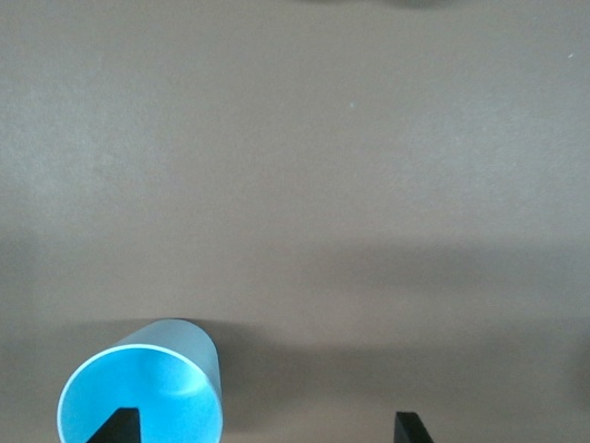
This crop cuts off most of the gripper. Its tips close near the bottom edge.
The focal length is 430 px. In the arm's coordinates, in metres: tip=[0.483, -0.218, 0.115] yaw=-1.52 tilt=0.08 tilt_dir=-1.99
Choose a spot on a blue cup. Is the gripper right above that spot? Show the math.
Blue cup: pixel (161, 372)
Spot straight below the gripper: (265, 342)
Gap right in the picture ≈ -0.068 m
Gap up in the picture ≈ -0.016 m
Picture right, in the arm's axes = (cos(yaw), sin(yaw)) = (cos(-1.52), sin(-1.52)) = (0.051, -0.999)
Picture up, in the arm's axes = (-sin(yaw), cos(yaw)) = (0.999, 0.051)
Move = gap right × picture right + gap up × picture up = -0.068 × (0.051, -0.999) + (-0.016) × (0.999, 0.051) = (-0.019, 0.067) m
New position = tip + move = (0.483, -0.218) + (-0.019, 0.067) = (0.464, -0.151) m
Distance to move = √((-0.019)² + 0.067²) = 0.070 m
Lined up (within 0.02 m)? 0.070 ≥ 0.02, so no
